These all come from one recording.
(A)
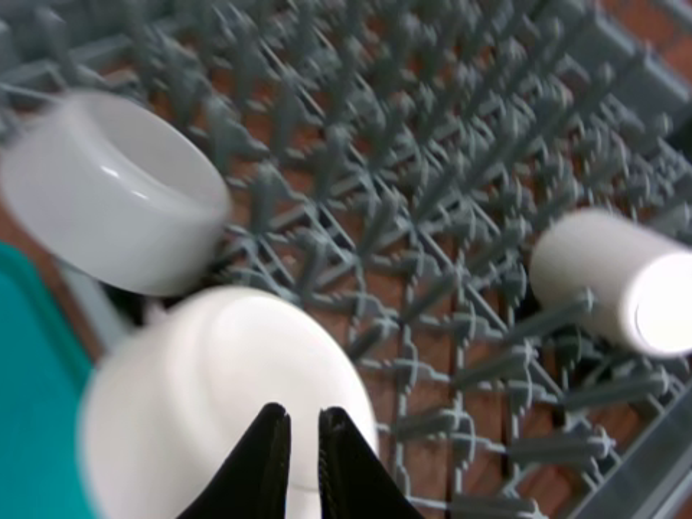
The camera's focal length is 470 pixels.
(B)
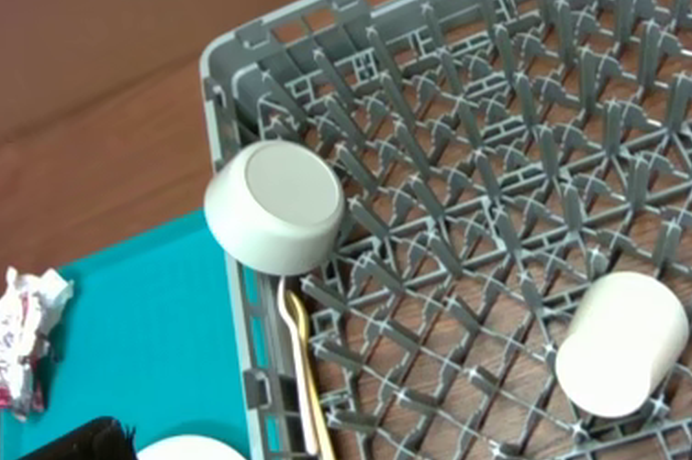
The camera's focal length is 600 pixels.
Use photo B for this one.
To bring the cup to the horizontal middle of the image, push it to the left.
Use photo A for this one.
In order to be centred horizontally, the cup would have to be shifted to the right.
